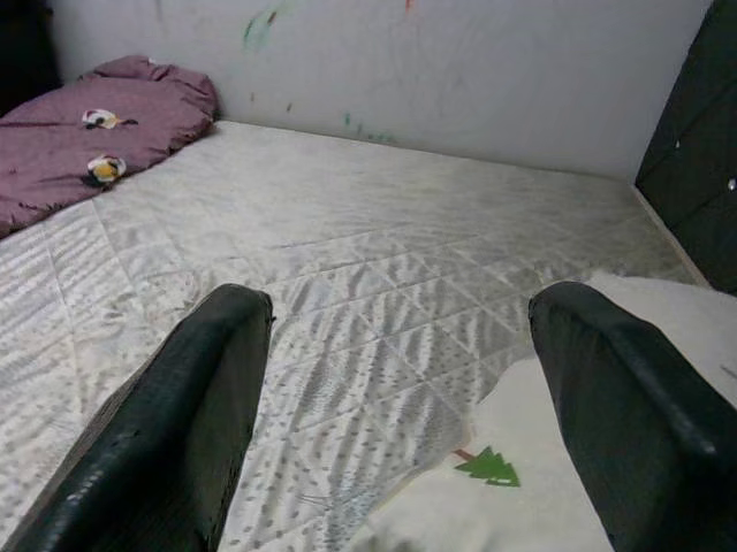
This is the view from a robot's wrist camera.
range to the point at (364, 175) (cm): 117.3
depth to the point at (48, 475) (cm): 47.0
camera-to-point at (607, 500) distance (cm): 7.5
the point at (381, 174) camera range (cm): 119.0
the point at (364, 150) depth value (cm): 133.0
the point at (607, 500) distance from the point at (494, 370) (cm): 59.6
